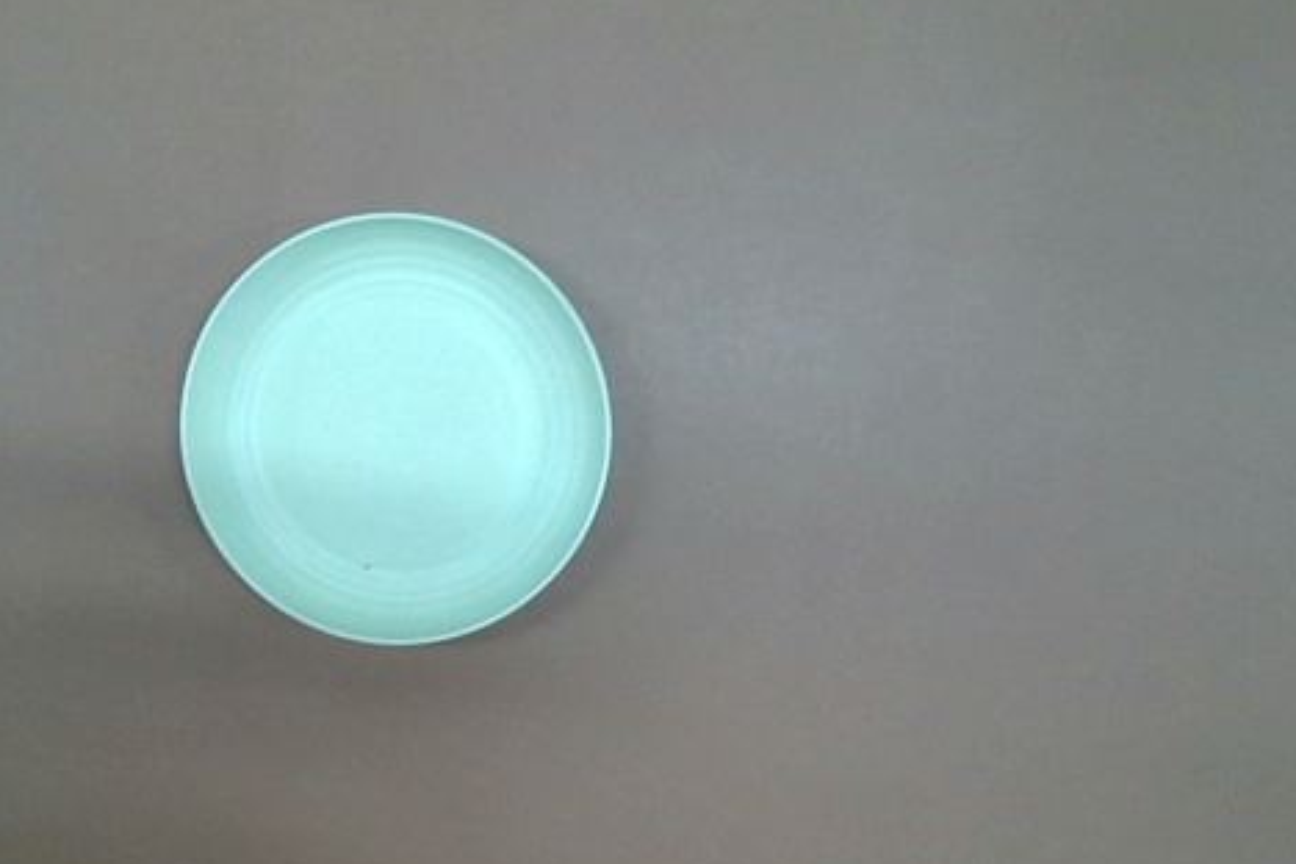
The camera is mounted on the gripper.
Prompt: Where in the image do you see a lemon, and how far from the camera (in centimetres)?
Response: Not in the image

Prompt: Please check if the green plate's width goes beyond 50 centimetres. Answer yes or no.
Response: No

